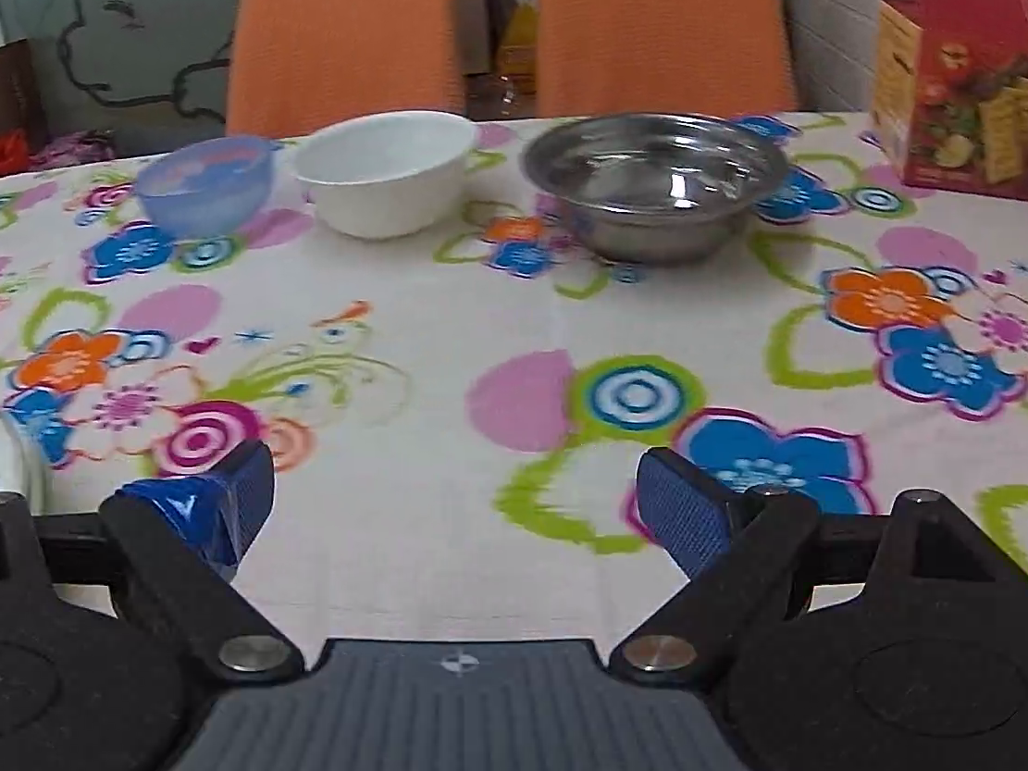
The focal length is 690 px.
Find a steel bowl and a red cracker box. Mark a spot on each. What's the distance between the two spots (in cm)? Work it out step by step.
Steel bowl: at (645, 186), depth ≈ 37.6 cm
Red cracker box: at (1020, 81), depth ≈ 32.3 cm
Difference across the image ≈ 26.7 cm
Depth difference = 37.6 - 32.3 = 5.3 cm
Total distance = sqrt(difference across the image^2 + depth difference^2) = sqrt(26.7^2 + 5.3^2) = 27.2 cm
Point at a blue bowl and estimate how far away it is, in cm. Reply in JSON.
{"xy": [239, 181], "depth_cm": 39.8}
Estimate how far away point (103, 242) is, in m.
0.441
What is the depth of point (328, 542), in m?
0.220
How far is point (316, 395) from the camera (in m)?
0.287
